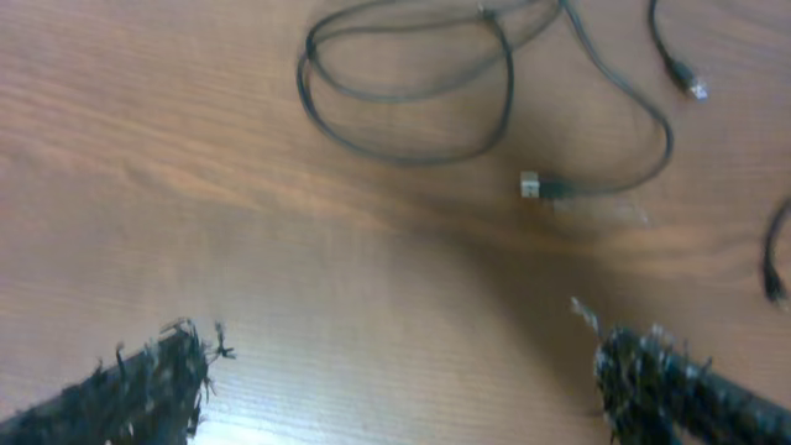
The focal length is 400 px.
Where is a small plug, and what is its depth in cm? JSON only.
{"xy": [687, 80], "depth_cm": 33.5}
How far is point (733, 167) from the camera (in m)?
0.327
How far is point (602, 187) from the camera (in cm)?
31.2
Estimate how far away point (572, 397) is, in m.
0.271
